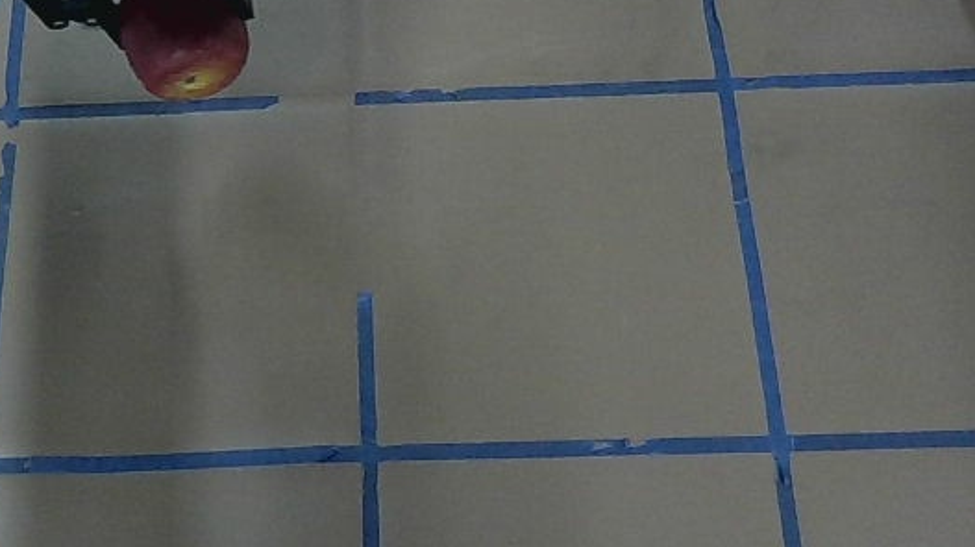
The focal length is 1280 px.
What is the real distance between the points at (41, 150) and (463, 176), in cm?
28.8
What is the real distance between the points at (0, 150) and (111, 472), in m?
0.23
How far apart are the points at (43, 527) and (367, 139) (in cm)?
32.1
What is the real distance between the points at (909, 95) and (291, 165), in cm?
41.8
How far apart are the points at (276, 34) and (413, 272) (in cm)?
19.9
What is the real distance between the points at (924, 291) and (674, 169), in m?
0.17
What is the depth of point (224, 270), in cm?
83.8
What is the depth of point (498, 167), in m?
0.86
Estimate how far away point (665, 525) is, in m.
0.76
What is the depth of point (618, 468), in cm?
77.3
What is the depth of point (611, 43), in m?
0.89
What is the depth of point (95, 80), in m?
0.90
